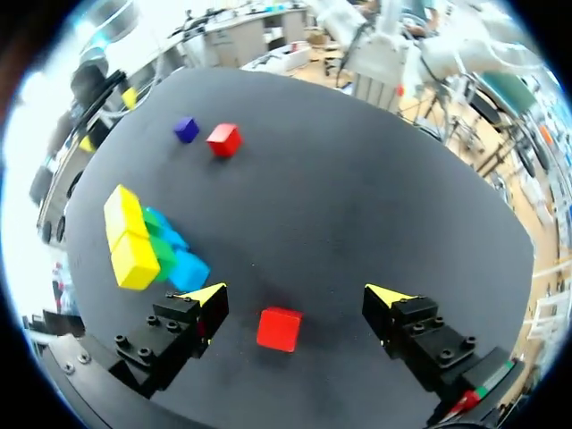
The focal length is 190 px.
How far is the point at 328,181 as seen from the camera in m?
0.202

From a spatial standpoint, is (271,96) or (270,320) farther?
(271,96)

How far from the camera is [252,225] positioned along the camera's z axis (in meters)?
0.191

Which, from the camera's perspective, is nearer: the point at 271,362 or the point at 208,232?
the point at 271,362

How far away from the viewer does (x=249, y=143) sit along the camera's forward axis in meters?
0.234

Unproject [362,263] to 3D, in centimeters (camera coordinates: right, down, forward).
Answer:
(6.4, 4.2, 16.8)

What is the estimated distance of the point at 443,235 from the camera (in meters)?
0.166

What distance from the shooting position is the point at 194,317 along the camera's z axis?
63 mm

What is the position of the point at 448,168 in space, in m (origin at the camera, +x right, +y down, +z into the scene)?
(0.221, -0.072, 0.197)

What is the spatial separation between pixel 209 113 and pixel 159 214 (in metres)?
0.203

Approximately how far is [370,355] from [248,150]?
27.2cm

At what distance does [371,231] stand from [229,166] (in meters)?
0.184

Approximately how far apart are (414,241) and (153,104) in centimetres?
67.1

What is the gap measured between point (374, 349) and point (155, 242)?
226mm

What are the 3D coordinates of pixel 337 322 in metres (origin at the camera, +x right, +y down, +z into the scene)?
(0.039, 0.095, 0.150)

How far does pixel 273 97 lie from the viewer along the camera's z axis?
0.889 feet

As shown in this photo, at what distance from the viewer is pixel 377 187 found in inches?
7.67

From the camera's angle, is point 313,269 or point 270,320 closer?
point 270,320

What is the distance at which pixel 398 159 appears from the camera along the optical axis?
8.14 inches

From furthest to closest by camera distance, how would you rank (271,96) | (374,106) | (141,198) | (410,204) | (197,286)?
1. (271,96)
2. (374,106)
3. (141,198)
4. (410,204)
5. (197,286)

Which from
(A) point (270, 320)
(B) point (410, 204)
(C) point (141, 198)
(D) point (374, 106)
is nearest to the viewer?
(A) point (270, 320)

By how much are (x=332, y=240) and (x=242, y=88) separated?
336 mm

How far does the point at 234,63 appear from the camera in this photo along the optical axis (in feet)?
4.484
